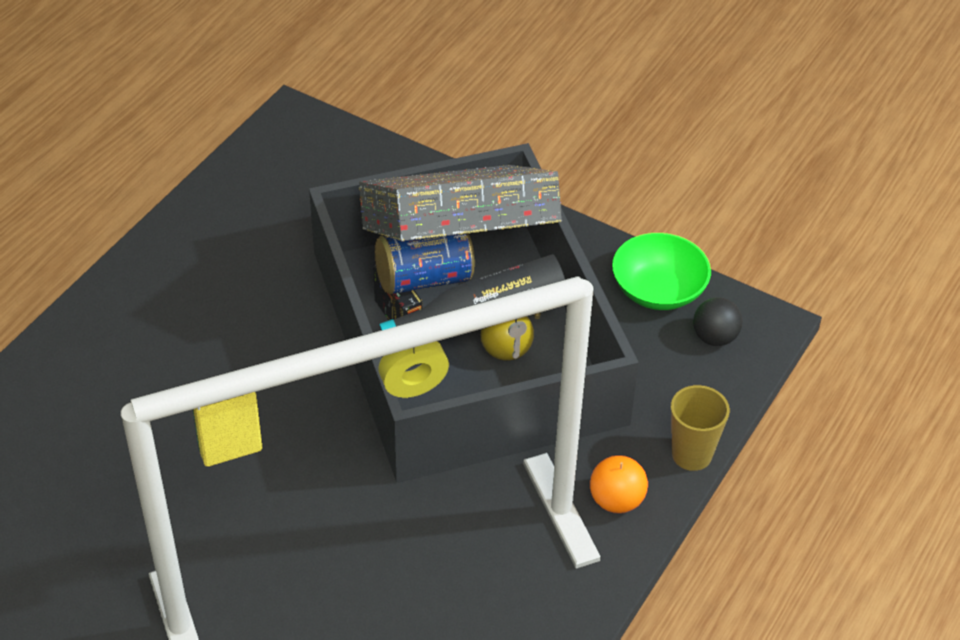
- real distance the sponge @ (228, 429) to the bowl @ (661, 270): 0.79 metres.
- the sponge @ (228, 429) camera distance: 1.70 metres.
- viewer distance to the can @ (423, 262): 2.14 metres.
- the bowl @ (661, 270) camera range: 2.30 metres.
- distance from camera to the point at (539, 451): 2.10 metres.
